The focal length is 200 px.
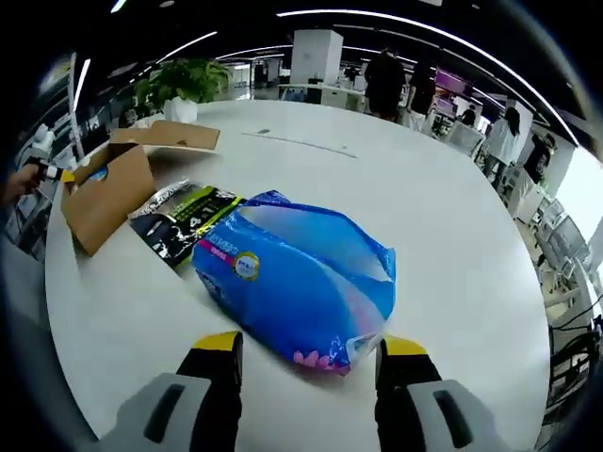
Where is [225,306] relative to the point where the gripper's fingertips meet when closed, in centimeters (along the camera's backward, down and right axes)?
(-0.7, -0.8, -7.4)

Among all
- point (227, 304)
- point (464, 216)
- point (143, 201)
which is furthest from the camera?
point (464, 216)

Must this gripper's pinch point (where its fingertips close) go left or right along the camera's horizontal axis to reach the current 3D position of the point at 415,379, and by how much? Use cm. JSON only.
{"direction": "right", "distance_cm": 3.2}

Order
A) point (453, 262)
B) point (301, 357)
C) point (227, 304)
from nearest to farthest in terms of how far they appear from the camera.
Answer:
point (301, 357)
point (227, 304)
point (453, 262)

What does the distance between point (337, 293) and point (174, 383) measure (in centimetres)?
9.0

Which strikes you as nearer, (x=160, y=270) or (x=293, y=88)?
(x=160, y=270)

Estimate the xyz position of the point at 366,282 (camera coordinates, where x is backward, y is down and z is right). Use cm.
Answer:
(-10.8, 2.3, 3.3)

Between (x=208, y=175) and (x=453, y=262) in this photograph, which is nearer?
(x=453, y=262)

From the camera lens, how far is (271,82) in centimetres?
428.0

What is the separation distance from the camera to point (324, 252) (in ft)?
0.369

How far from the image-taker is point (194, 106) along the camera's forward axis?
555 mm

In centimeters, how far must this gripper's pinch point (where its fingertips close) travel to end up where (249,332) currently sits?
5.7

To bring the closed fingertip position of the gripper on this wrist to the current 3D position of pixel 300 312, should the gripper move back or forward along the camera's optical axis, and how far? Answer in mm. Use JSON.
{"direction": "back", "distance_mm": 21}

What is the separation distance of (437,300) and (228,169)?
0.343m

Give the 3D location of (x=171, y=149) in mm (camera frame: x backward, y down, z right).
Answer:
(-379, -240, -353)

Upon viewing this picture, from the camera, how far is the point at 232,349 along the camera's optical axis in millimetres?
83

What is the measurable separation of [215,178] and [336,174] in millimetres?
191

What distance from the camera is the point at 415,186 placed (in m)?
0.308

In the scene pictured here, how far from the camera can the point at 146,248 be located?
173 mm

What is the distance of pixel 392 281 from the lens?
110mm

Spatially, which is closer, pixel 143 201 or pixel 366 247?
pixel 366 247

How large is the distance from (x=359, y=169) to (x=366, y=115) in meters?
0.671

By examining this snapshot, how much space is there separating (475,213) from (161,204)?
53.1 cm

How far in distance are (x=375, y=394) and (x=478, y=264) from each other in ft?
0.708

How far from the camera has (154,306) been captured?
0.433 ft

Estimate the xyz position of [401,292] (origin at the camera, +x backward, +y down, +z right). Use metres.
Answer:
(-0.166, 0.045, 0.085)

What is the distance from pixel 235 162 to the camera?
0.314 meters
